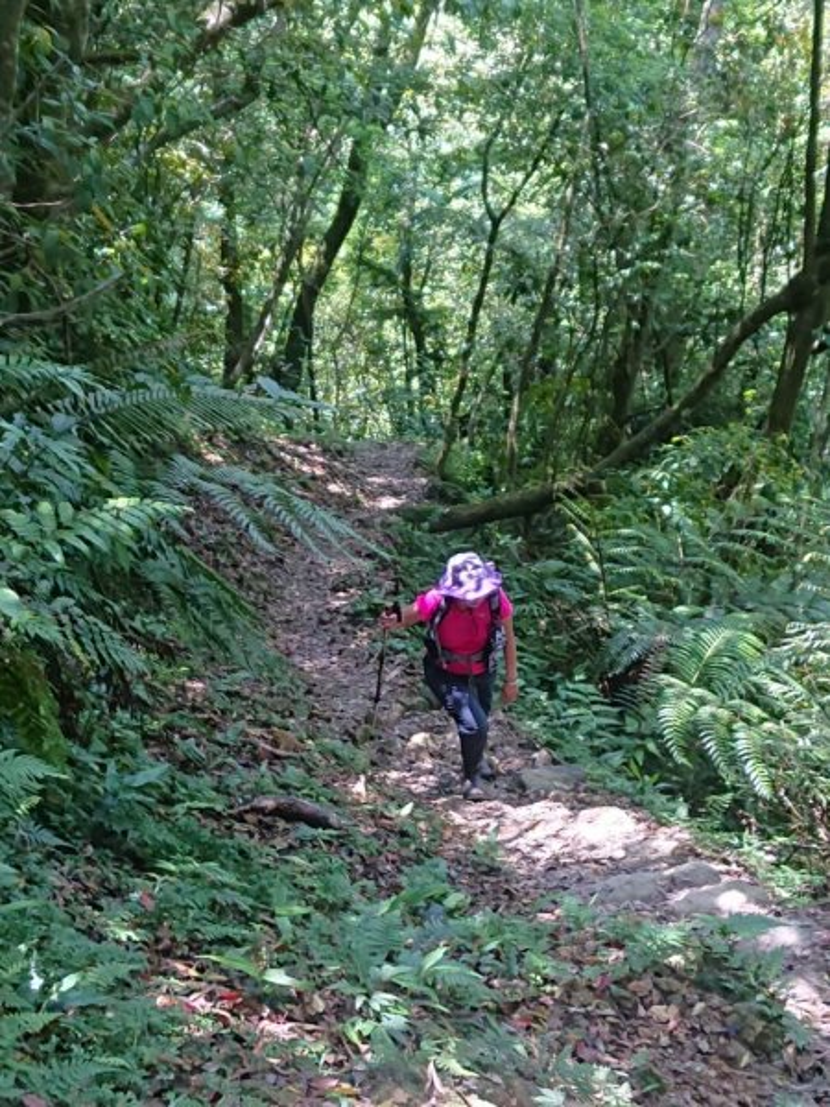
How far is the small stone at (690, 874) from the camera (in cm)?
586.7
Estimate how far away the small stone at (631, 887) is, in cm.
566.2
